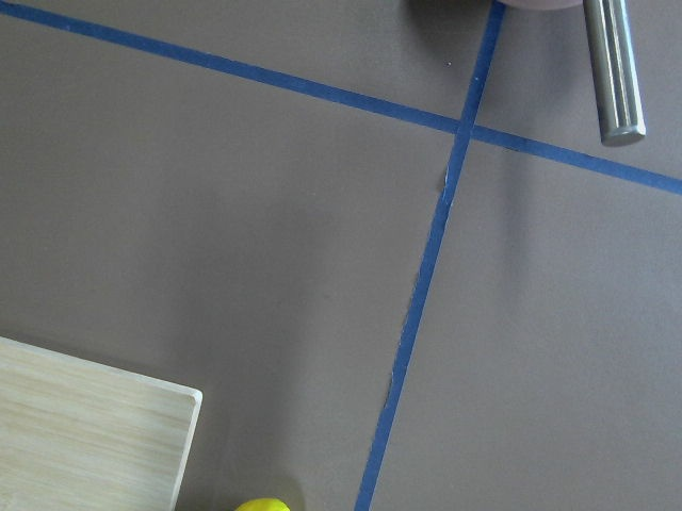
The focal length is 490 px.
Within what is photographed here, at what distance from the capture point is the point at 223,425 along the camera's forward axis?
34.8 centimetres

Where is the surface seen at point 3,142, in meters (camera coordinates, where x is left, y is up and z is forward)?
(0.240, 0.079, 0.348)

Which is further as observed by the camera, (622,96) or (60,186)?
(60,186)

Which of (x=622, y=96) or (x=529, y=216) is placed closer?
(x=622, y=96)

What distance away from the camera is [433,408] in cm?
34.8

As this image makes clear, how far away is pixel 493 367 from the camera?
349 millimetres

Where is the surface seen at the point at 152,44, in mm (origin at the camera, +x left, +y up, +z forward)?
(134, 149, 349)

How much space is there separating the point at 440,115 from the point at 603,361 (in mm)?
209

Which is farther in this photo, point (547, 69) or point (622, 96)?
point (547, 69)

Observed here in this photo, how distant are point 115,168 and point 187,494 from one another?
0.236m

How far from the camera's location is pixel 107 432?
33.7cm

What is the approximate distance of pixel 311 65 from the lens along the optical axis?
349 millimetres

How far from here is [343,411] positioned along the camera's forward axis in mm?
348

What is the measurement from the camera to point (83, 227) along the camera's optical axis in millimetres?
348

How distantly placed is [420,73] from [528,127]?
85 millimetres

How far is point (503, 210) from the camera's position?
1.145 ft

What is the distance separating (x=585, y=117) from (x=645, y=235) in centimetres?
9.4

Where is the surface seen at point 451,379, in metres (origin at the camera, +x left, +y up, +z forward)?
(-0.077, -0.089, 0.349)

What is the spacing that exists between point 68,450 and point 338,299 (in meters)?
0.211

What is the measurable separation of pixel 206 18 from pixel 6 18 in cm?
14.3

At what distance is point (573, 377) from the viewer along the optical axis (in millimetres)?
349
